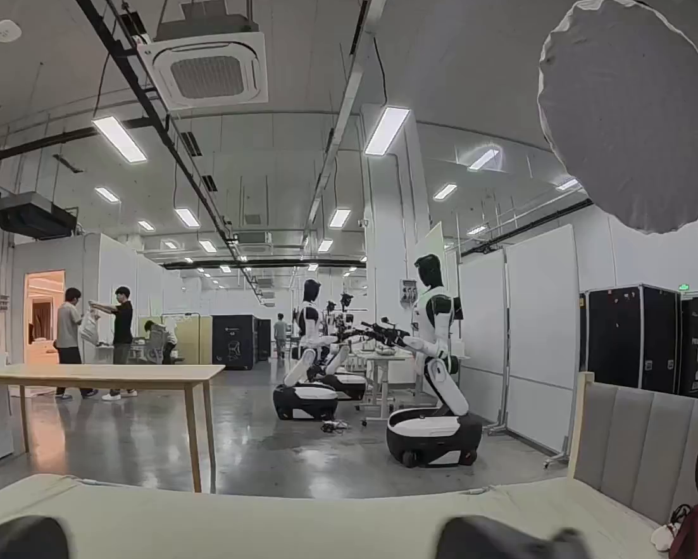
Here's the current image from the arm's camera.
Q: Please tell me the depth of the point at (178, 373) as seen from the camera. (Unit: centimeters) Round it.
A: 179
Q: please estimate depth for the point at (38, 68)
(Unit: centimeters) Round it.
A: 361
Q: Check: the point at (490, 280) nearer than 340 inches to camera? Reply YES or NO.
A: YES
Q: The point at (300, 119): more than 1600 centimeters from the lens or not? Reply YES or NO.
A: NO
